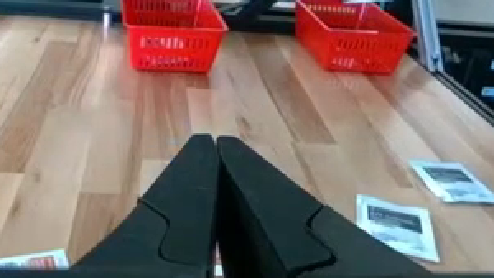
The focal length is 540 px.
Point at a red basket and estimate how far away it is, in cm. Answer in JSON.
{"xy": [172, 12], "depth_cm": 71.4}
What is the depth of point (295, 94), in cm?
58.1
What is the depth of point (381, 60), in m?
0.647
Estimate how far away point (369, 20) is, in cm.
72.3
